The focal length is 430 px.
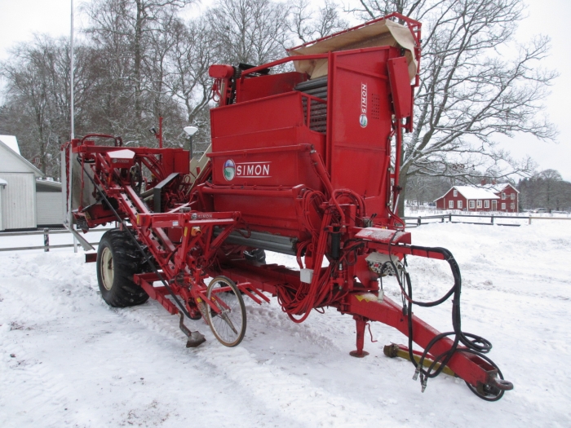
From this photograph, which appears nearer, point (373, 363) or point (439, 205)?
point (373, 363)

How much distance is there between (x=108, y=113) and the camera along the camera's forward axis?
22.7 meters

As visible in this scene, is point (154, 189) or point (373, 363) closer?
point (373, 363)

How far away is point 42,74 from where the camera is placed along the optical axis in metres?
30.7

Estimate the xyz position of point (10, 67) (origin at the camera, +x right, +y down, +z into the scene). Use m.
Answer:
(-20.77, -11.08, 32.62)

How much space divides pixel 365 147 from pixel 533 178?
1824 centimetres

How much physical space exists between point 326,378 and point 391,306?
91 cm

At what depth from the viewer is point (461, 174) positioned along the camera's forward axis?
62.7ft

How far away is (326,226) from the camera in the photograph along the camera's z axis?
14.2ft

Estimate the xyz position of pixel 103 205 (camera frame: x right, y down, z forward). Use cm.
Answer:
(-299, -15, 710)

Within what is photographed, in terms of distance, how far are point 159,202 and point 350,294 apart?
3.57 meters

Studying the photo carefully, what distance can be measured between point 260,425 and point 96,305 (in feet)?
13.8

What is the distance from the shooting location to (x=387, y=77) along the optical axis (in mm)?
5141

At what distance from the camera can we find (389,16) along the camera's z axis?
492cm

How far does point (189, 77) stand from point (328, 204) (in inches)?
895

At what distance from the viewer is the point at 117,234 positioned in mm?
6465

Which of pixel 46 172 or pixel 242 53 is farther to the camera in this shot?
pixel 46 172

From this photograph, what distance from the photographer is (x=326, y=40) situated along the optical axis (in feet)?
19.3

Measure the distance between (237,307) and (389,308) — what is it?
1667 mm

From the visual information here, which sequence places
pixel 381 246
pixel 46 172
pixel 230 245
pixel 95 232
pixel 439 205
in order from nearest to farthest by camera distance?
pixel 381 246, pixel 230 245, pixel 95 232, pixel 46 172, pixel 439 205

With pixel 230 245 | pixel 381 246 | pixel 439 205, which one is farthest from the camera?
pixel 439 205

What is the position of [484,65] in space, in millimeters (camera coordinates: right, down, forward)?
(8704, -6479, 18875)

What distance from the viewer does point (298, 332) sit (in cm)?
539
